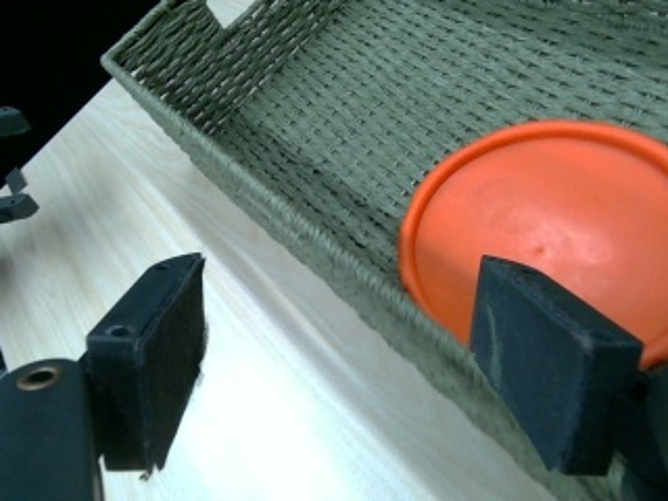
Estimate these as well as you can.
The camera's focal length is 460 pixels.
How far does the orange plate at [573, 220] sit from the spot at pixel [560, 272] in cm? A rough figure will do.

About 3 centimetres.

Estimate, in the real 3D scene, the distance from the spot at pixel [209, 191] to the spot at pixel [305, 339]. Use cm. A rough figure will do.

About 17 centimetres, straight-line.

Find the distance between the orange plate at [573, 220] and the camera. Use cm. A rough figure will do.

Maybe 25 centimetres.

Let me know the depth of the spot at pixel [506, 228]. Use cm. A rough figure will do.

26 centimetres or so.

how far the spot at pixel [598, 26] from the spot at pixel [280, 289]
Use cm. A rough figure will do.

About 28 centimetres apart.

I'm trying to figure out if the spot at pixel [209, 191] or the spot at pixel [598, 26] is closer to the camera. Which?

Going with the spot at pixel [598, 26].

